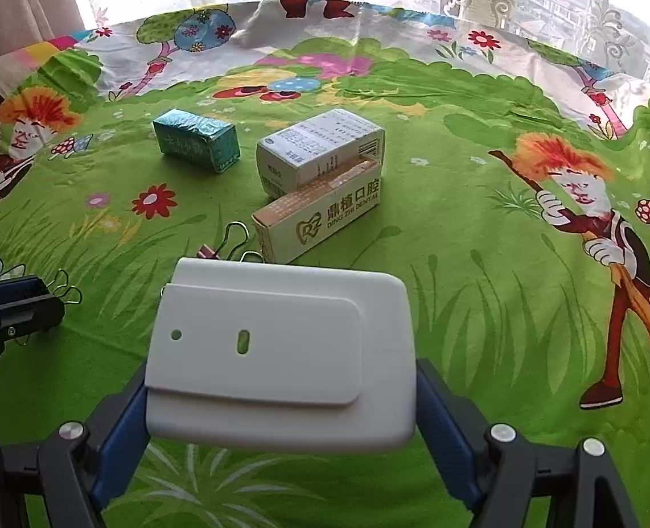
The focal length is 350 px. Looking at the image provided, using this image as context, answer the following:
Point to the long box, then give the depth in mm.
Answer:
(316, 214), 180 mm

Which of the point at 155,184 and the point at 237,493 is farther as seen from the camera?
the point at 155,184

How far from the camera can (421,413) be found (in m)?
0.096

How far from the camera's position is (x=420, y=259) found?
0.190 m

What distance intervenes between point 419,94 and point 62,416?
389 mm

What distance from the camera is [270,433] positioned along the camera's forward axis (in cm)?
8.9

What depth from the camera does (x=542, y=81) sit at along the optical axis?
325mm

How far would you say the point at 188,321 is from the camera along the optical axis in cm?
9.9

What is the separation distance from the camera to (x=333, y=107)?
0.298 m

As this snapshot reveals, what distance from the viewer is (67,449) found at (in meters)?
0.057

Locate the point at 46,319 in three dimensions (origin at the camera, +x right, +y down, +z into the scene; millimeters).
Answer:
(-147, 30, 142)

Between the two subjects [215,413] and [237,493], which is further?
[237,493]

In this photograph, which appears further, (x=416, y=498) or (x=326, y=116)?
(x=326, y=116)

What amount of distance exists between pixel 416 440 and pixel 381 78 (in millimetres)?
342

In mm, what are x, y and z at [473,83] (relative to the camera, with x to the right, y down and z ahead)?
(170, -198, 328)

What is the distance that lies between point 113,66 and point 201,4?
6.71 inches

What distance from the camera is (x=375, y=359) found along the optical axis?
0.339 feet

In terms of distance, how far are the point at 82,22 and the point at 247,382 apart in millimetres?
663
